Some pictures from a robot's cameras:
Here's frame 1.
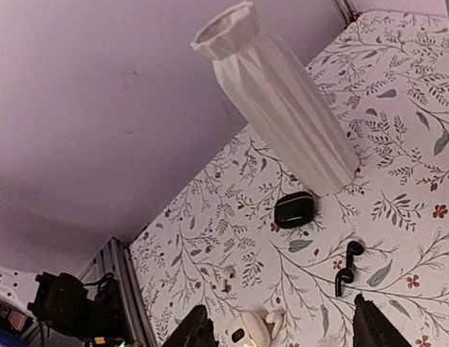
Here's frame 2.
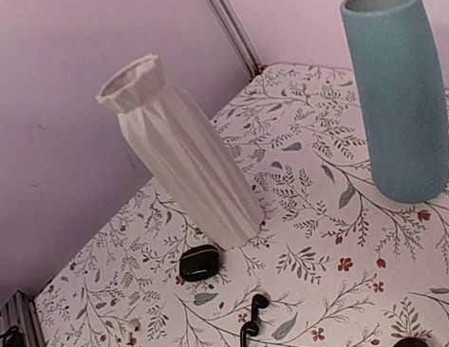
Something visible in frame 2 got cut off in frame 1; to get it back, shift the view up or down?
Up.
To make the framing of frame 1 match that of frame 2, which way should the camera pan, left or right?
Right.
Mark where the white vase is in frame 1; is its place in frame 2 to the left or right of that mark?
Left.
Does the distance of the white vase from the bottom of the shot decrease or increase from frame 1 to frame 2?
Decrease.
